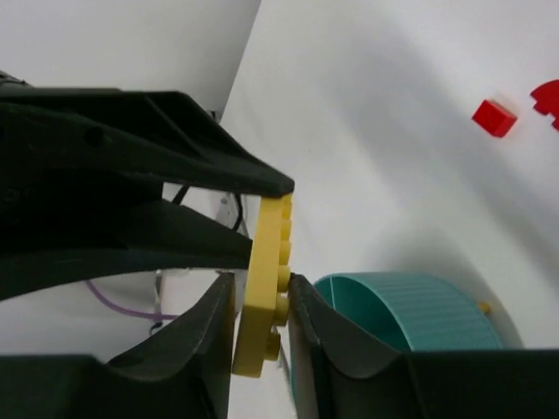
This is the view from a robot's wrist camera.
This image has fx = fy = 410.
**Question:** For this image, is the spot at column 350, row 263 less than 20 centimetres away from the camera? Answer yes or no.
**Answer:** no

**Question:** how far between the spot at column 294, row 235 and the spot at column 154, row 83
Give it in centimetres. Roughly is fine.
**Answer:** roughly 47 centimetres

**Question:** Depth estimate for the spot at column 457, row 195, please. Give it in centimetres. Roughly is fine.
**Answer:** roughly 31 centimetres

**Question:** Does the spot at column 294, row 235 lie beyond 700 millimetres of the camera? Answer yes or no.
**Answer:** no

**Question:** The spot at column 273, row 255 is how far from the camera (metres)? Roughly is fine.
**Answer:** roughly 0.14 metres

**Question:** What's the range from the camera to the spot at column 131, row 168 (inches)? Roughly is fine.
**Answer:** roughly 6 inches

